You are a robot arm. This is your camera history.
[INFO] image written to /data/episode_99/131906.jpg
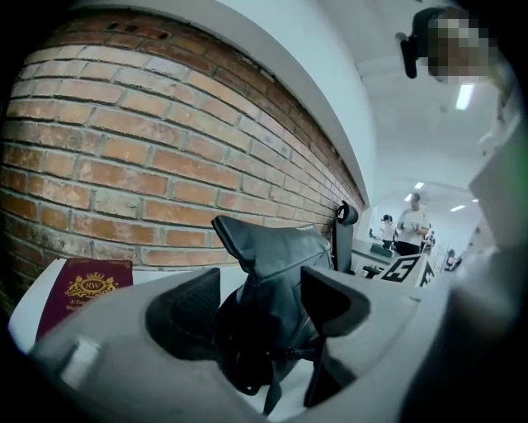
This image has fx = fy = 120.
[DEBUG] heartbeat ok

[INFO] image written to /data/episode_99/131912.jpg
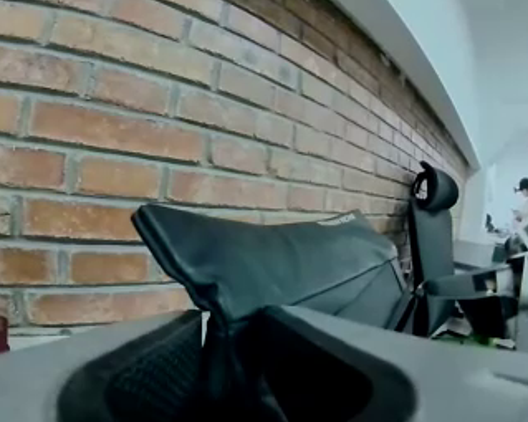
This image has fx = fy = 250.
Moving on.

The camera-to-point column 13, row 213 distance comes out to 20cm.
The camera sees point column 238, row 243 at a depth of 12cm.
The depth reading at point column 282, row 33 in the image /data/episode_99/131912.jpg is 42cm.
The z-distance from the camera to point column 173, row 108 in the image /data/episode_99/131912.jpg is 31cm.
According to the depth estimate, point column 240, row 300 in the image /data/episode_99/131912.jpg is 10cm from the camera.
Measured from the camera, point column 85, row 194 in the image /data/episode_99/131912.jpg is 26cm away.
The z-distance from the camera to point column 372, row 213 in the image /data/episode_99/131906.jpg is 199cm.
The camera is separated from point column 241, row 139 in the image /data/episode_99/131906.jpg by 33cm.
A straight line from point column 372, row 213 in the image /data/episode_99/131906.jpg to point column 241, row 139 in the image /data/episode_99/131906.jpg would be 276cm long.
